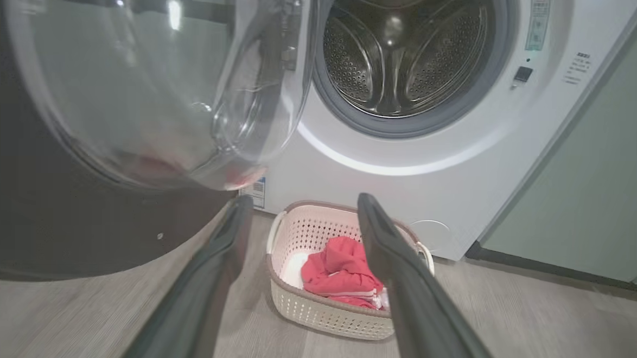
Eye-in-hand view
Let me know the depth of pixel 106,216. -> 9.0 inches.
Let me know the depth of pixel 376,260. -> 3.3 inches.
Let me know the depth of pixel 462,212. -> 24.1 inches.
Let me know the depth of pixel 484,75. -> 18.3 inches.
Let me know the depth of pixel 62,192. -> 7.4 inches.
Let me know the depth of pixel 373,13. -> 18.2 inches.
